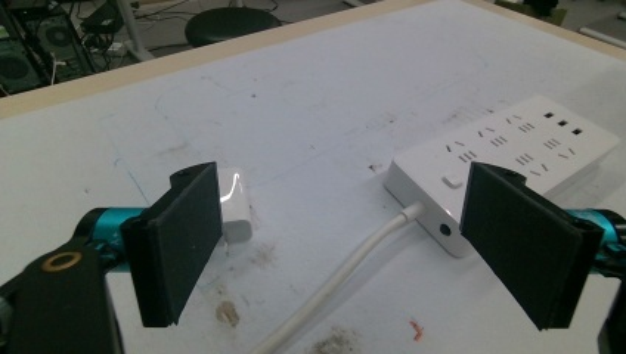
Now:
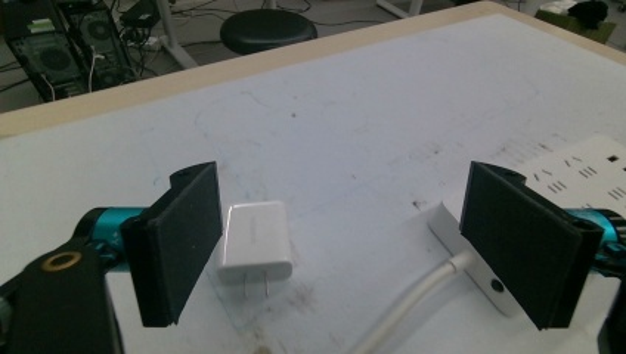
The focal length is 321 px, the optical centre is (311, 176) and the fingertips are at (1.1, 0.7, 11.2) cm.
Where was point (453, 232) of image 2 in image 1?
[407, 188]
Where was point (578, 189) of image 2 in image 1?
[517, 142]
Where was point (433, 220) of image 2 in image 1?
[388, 180]
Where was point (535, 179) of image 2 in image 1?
[479, 135]
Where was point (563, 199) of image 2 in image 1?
[504, 152]
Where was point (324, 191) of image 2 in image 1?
[283, 161]
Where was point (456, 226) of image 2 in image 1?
[410, 183]
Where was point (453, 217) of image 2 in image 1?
[408, 176]
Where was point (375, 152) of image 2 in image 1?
[333, 124]
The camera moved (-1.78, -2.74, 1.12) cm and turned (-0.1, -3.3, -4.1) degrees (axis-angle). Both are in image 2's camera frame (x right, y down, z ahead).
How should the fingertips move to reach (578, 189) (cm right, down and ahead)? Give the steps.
Same point in image 1: (517, 142)
Lens distortion: small
With the camera's turn undone = (517, 142) rotated by (0.1, 3.3, 4.1) degrees = (546, 156)
Shift in y = 156 - 189 = -33 px
Pixels from centre = 156 - 176 = -20 px
Depth = (focal length · move down - pixels from centre · move ahead) / shift = (321 · (-2.74) - (-20) · 1.12) / (-33) = (-879.54 - (-22.4)) / (-33) = -857.14 / (-33) = 26.0 cm
Right of the camera ≈ 21.9 cm
Down from the camera ≈ 1.1 cm
From the fingertips = (right, down, depth) - fingertips = (21.9, 1.1, 26.0) - (1.1, 0.7, 11.2) = (20.8, 0.4, 14.8) cm
If I closed now, would that point be between the fingertips? no
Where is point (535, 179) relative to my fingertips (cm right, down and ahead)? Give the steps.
Same point in image 1: (479, 135)
Lens distortion: small
With the camera's turn undone = (479, 135) rotated by (0.1, 3.3, 4.1) degrees = (506, 146)
Shift in y = 146 - 179 = -33 px
Pixels from centre = 146 - 176 = -30 px
Depth = (focal length · move down - pixels from centre · move ahead) / shift = (321 · (-2.74) - (-30) · 1.12) / (-33) = (-879.54 - (-33.6)) / (-33) = -845.94 / (-33) = 25.6 cm
Right of the camera ≈ 18.1 cm
Down from the camera ≈ 0.2 cm
From the fingertips = (right, down, depth) - fingertips = (18.1, 0.2, 25.6) - (1.1, 0.7, 11.2) = (17.0, -0.5, 14.4) cm
If I closed now, would that point be between the fingertips? no
